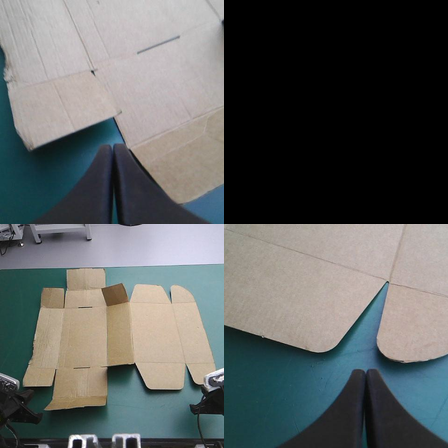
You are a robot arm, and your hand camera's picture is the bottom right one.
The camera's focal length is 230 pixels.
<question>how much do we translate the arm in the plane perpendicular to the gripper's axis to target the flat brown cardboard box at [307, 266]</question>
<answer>Left: 6.0 cm / up: 4.5 cm</answer>
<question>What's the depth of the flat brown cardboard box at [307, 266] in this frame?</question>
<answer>24.4 cm</answer>
